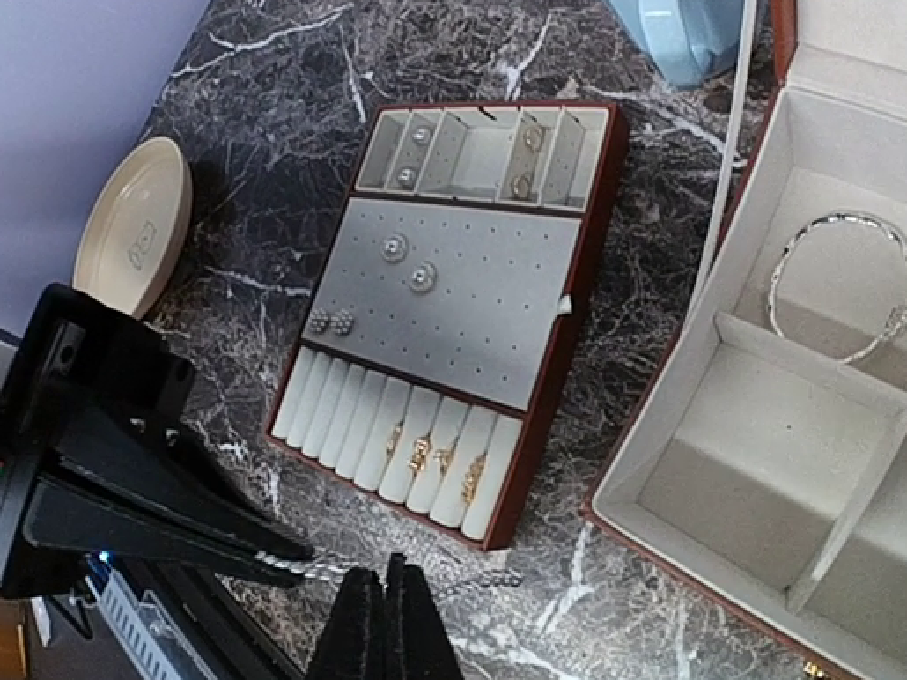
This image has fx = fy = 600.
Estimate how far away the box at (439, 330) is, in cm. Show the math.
True size ≈ 20.9 cm
Edges: (384, 501), (513, 104)
Apparent size = √((513 − 384)² + (501 − 104)²) = 417 px
Depth = focal length × true size / apparent size = 600 × 20.9 / 417 = 30.1 cm
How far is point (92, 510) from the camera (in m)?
0.15
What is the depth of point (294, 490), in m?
0.34
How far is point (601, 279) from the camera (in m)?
0.27
